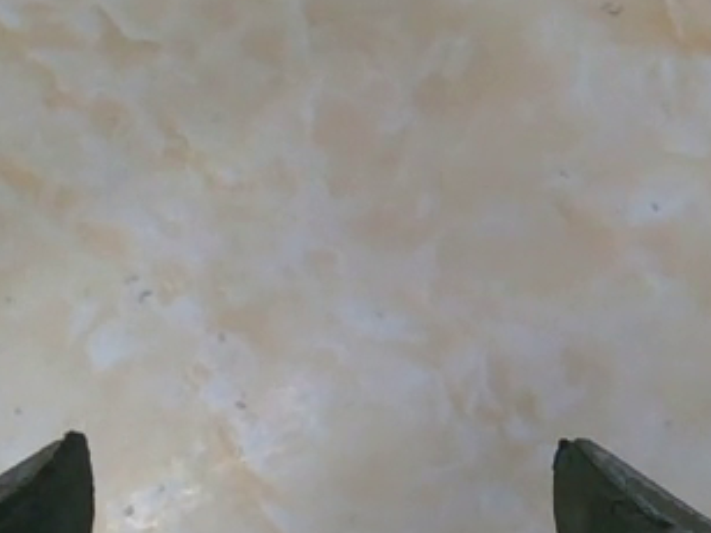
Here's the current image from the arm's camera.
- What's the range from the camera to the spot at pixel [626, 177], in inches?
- approx. 12.3 inches
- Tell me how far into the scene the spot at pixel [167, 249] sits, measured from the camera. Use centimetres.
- approx. 32.0 centimetres
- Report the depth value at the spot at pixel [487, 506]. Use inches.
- approx. 11.7 inches
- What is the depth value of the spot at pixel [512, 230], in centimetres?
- approx. 31.3 centimetres
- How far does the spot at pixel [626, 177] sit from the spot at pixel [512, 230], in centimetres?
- approx. 3.9 centimetres
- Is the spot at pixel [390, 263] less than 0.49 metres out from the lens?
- yes
